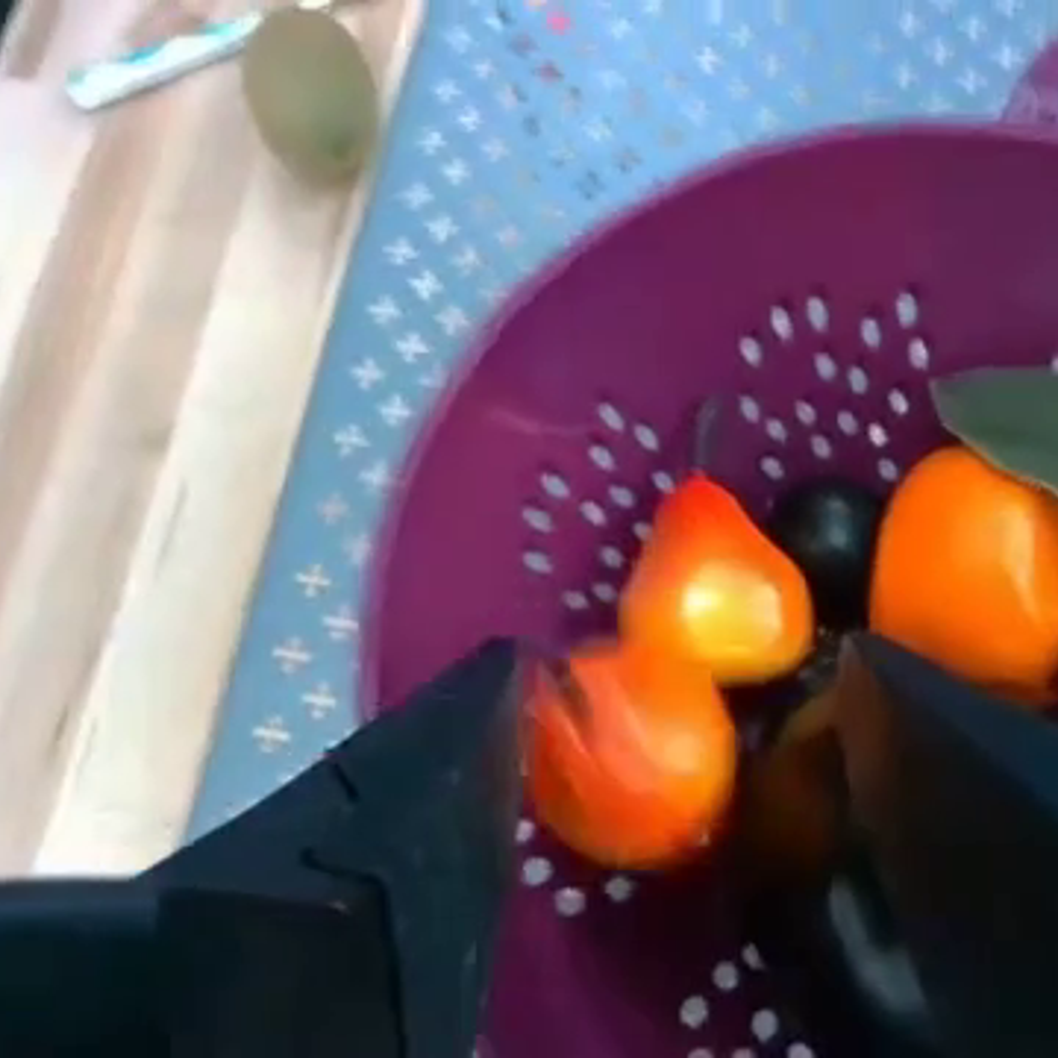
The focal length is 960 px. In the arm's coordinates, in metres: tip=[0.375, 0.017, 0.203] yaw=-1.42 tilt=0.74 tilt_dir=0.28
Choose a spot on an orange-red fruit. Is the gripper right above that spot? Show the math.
Orange-red fruit: at (633, 750)
Going straight down, the gripper lands at: (710, 718)
Offset right in the picture ≈ -0.010 m
Offset up in the picture ≈ -0.005 m
Picture right, in the arm's axes = (cos(yaw), sin(yaw)) = (cos(-1.42), sin(-1.42)) = (0.150, -0.989)
Picture up, in the arm's axes = (-sin(yaw), cos(yaw)) = (0.989, 0.150)
Move = offset right × picture right + offset up × picture up = -0.010 × (0.150, -0.989) + (-0.005) × (0.989, 0.150) = (-0.006, 0.009) m
Target = tip + move = (0.375, 0.017) + (-0.006, 0.009) = (0.369, 0.026) m
Length of the move = √((-0.006)² + 0.009²) = 0.011 m
Lined up (within 0.02 m)? 0.011 < 0.02, so yes
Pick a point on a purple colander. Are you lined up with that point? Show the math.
Purple colander: at (559, 442)
Going straight down, the gripper lands at: (710, 718)
Offset right in the picture ≈ -0.023 m
Offset up in the picture ≈ 0.046 m
Picture right, in the arm's axes = (cos(yaw), sin(yaw)) = (cos(-1.42), sin(-1.42)) = (0.150, -0.989)
Picture up, in the arm's axes = (-sin(yaw), cos(yaw)) = (0.989, 0.150)
Move = offset right × picture right + offset up × picture up = -0.023 × (0.150, -0.989) + 0.046 × (0.989, 0.150) = (0.042, 0.030) m
Target = tip + move = (0.375, 0.017) + (0.042, 0.030) = (0.417, 0.047) m
Length of the move = √(0.042² + 0.030²) = 0.052 m
Lined up (within 0.02 m)? 0.052 ≥ 0.02, so no
